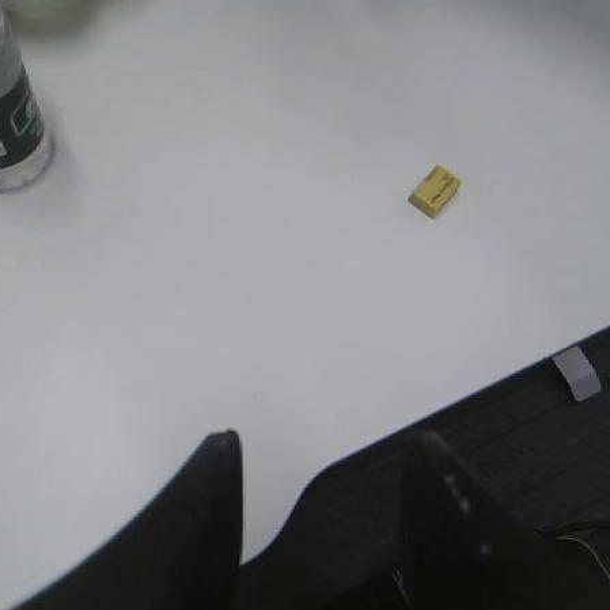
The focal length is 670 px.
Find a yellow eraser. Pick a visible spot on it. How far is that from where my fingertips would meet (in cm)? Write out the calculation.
Where the fingertips would meet: pixel (319, 478), depth ≈ 12.0 cm
Yellow eraser: pixel (439, 186), depth ≈ 44.9 cm
Ahead = object depth - fingertip depth = 44.9 - 12.0 = 32.9 cm
Right of the fingertips ≈ 8.7 cm
Down from the fingertips ≈ -11.0 cm
Straight-line distance = √(ahead² + right² + down²) = √(32.9² + 8.7² + (-11.0)²) = 35.8 cm
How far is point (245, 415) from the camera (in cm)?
37.8
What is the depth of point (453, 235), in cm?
44.8
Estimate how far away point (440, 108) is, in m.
0.497
